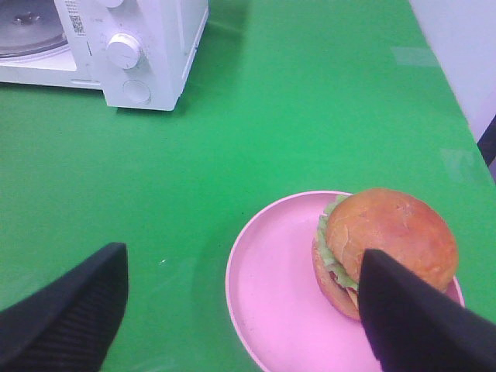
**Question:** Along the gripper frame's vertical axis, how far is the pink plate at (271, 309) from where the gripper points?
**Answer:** 17.6 cm down.

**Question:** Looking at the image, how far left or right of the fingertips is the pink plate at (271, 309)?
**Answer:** 2.6 cm right.

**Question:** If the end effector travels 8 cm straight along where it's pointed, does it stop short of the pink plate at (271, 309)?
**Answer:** Yes.

